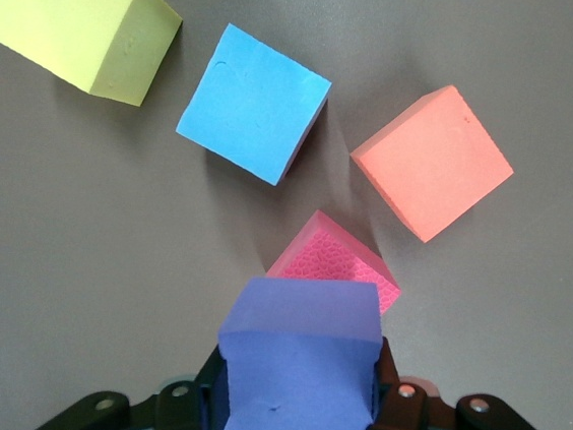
Operator: An arm moving in from the image's left side grabs the first object it reaches horizontally. Which is it, the light blue block seen at (253, 104) or the yellow block seen at (87, 29)?
Robot: the yellow block
Operator: If something were placed exactly halfway between the yellow block seen at (87, 29) and the red block seen at (336, 269), would it appear to the left of the yellow block seen at (87, 29)?
Robot: no
Operator: If a pointer landed on the orange block seen at (433, 161) when it was meant for the light blue block seen at (253, 104), which direction would correct it, left or right?
Robot: left
Operator: Which would be the incorrect pick if the instruction was 'take the one on the left in this view', the purple block seen at (300, 369) or the orange block seen at (433, 161)?
Robot: the orange block
